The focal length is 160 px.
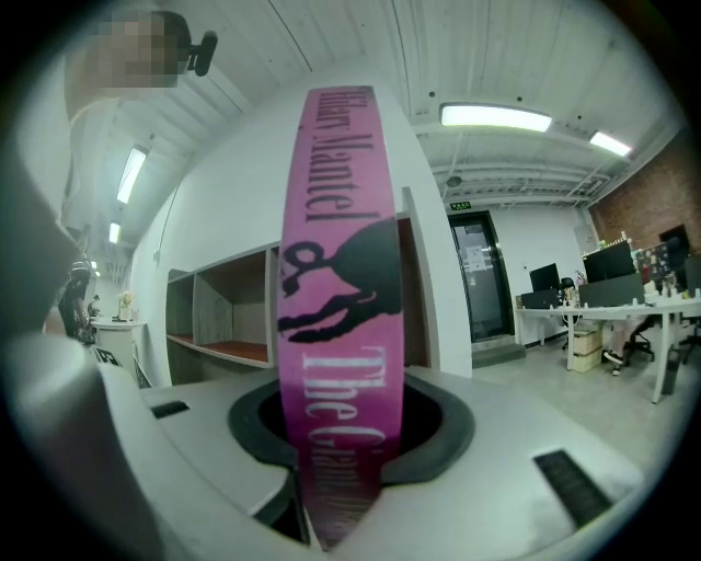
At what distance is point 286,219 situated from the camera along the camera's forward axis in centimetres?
7.0

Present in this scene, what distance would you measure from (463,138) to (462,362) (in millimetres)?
2515

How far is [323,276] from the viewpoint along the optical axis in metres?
0.068

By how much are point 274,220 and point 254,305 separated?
27.0 centimetres

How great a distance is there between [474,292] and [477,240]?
40.58 inches

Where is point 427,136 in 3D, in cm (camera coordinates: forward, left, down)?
(143.5, -87.5, -158.9)

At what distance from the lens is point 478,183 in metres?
2.133

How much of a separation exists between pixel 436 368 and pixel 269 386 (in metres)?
0.191

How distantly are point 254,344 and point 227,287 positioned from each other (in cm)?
19.7

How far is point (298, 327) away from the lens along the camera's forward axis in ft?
0.213

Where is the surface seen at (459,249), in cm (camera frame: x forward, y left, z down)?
(286.8, -213.3, -53.0)

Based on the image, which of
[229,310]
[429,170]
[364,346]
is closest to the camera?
[364,346]

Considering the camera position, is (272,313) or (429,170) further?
(429,170)

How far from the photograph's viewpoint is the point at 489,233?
8.866 feet

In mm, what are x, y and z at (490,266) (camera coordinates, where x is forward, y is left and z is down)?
(2639, -2708, -185)

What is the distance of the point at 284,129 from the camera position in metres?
0.607

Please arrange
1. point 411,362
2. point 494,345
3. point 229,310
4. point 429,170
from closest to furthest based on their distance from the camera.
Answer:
point 411,362
point 429,170
point 229,310
point 494,345

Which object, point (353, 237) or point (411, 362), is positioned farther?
point (411, 362)

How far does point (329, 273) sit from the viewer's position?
0.069 m

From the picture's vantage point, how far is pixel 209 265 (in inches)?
13.82

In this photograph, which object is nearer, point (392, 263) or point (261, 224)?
point (392, 263)

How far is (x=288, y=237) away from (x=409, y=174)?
16.87 inches

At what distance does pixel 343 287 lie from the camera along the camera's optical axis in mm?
68
